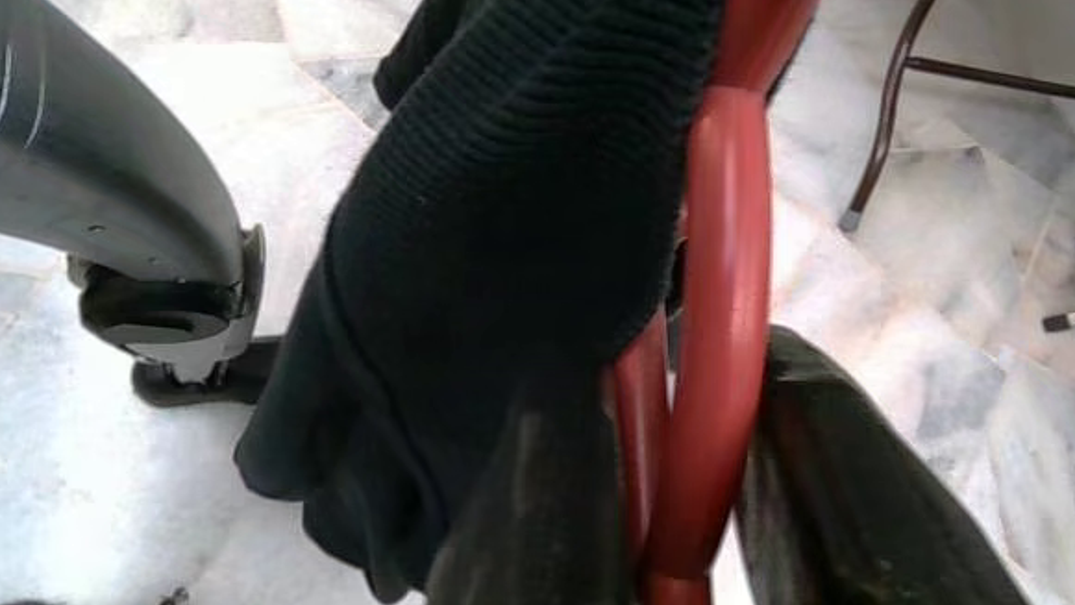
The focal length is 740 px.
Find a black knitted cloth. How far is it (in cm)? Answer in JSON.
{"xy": [504, 221], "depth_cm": 9.1}
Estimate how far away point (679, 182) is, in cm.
7.3
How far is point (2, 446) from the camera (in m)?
0.667
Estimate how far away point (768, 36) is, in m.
0.065
